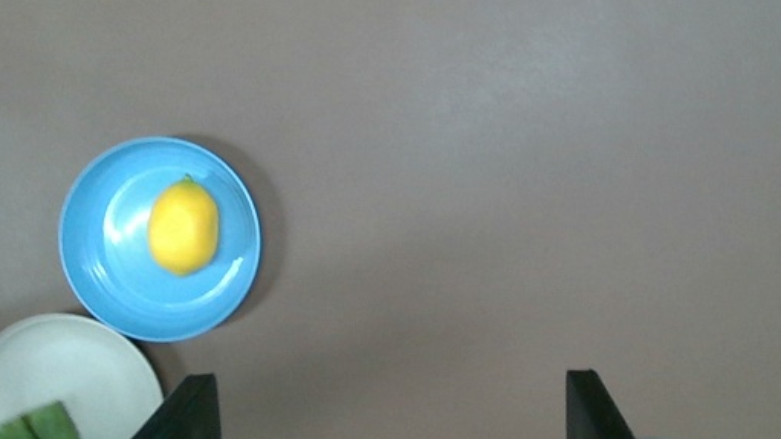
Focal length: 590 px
Q1. Disregarding distance from the camera, which is smaller: the blue plate located at (x=149, y=303) or the lemon located at (x=182, y=224)?
A1. The lemon

Q2. left or right: which way should the lemon located at (x=182, y=224) move to be centred horizontally in the shot?
A2. Right

Q3. Along the camera's axes, how far is it from the blue plate located at (x=149, y=303) to the lemon located at (x=182, y=224) in each of left/right, up/down and forward/back? Use cm.
A3. 5.7 cm to the right; 8.5 cm up; 5.4 cm back

